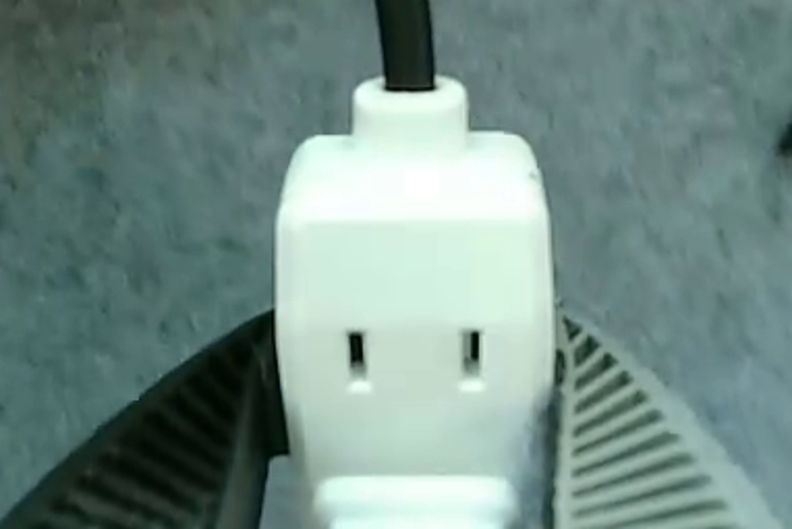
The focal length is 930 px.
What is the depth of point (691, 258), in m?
0.199
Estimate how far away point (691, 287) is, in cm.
19.8
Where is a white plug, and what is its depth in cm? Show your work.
Position in the image: (415, 279)
Opposite edges: (283, 388), (548, 388)
Size in pixels = 548 - 283 = 265 px
Actual size ≈ 3.3 cm
Distance from the camera = focal length * actual size / size in pixels = 930 * 3.3 / 265 = 11.6 cm
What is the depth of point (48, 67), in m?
0.221
